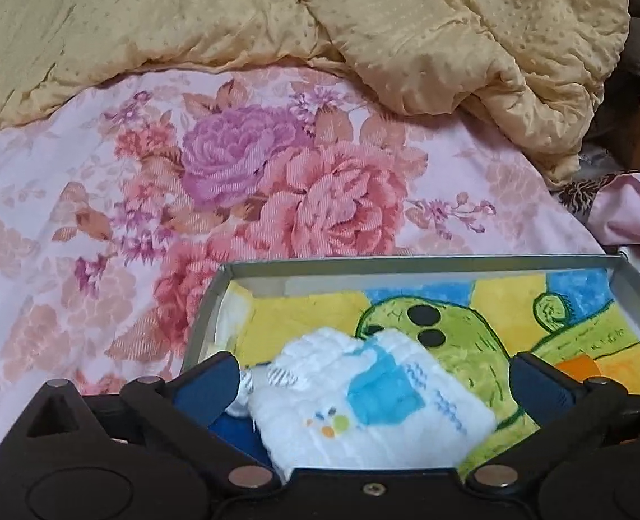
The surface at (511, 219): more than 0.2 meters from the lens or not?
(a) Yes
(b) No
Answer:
(a)
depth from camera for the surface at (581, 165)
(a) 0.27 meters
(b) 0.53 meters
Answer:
(b)
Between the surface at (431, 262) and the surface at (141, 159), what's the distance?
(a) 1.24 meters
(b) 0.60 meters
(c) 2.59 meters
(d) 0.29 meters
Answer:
(d)
